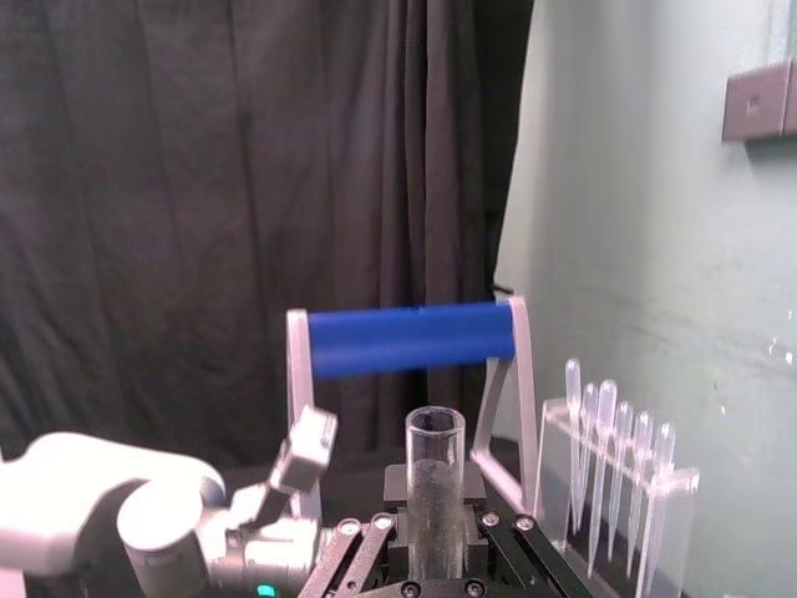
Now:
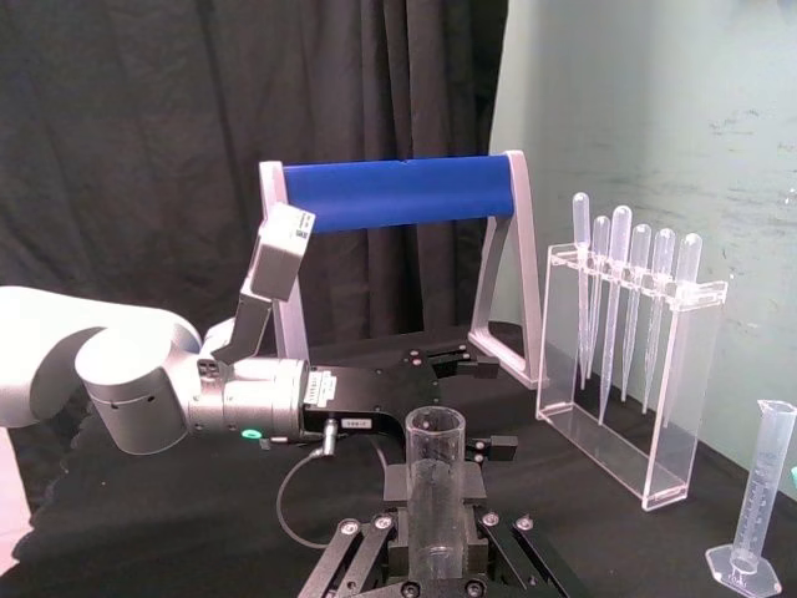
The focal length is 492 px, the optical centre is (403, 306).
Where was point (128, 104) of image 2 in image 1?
[166, 205]
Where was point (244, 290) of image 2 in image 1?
[274, 481]
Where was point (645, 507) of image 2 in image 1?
out of view
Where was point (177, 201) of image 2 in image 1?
[202, 293]
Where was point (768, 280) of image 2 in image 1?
[757, 420]
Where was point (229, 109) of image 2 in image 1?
[258, 213]
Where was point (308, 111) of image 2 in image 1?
[330, 220]
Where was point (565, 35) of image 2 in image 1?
[569, 164]
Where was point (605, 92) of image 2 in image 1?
[605, 221]
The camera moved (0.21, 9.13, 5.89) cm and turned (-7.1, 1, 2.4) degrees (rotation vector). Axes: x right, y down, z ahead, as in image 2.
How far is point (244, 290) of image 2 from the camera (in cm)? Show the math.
In image 1: (274, 481)
Lens distortion: small
Corrected for the turn = (274, 481) rotated by (7.1, -1, -2.4) degrees = (276, 421)
Parallax in y = 421 - 290 = 131 px
Pixels from centre = 421 - 306 = 115 px
Depth = (focal length · move down - pixels from centre · move ahead) / parallax = (492 · 9.13 - 115 · 5.89) / 131 = (4491.96 - 677.35) / 131 = 3814.61 / 131 = 29.1 cm
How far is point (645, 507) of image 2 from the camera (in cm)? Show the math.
In image 1: out of view, so can't triangulate
Depth by eye ≈ 40.5 cm
